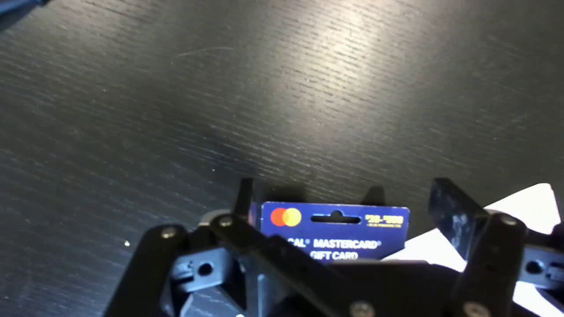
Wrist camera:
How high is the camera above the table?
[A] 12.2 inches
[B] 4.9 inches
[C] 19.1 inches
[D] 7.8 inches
D
